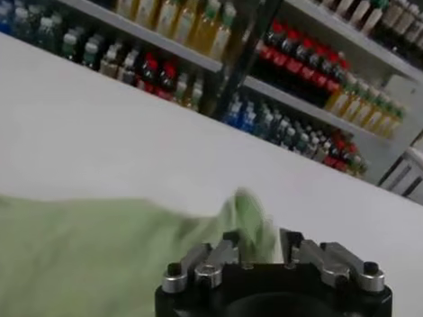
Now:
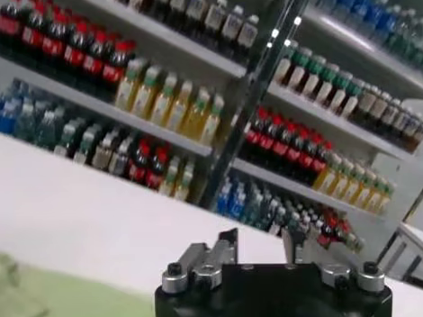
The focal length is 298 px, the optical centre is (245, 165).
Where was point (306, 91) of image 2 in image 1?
[326, 0]
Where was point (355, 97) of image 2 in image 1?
[379, 9]
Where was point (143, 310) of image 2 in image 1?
[178, 213]
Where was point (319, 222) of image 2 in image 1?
[327, 144]
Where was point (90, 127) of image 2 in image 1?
[92, 38]
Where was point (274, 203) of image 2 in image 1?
[283, 123]
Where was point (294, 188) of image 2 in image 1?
[305, 109]
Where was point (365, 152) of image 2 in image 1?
[380, 73]
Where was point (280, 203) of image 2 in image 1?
[289, 123]
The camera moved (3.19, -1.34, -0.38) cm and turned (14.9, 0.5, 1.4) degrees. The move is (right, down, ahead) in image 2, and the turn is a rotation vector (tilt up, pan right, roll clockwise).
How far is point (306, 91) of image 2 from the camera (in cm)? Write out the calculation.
Same point in image 1: (326, 0)
Lens distortion: small
With the camera's turn undone = (326, 0) rotated by (-14.9, -0.5, -1.4) degrees = (313, 89)
Parallax in x = 313 - 306 = 7 px, too small to triangulate
Estimated depth ≈ 131.7 cm
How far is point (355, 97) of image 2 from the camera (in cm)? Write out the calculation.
Same point in image 1: (379, 9)
Lens distortion: small
With the camera's turn undone = (379, 9) rotated by (-14.9, -0.5, -1.4) degrees = (361, 95)
Parallax in x = 361 - 355 = 6 px, too small to triangulate
Estimated depth ≈ 135.9 cm
